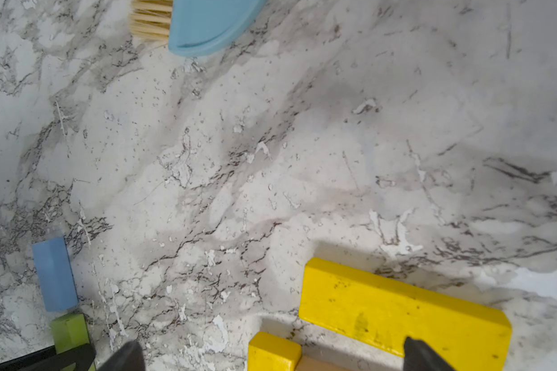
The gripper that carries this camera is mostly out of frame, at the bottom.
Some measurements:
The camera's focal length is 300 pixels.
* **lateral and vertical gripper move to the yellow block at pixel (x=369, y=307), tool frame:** Right: 5.0 centimeters / down: 2.8 centimeters.
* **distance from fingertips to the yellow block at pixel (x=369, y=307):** 7.4 centimeters.
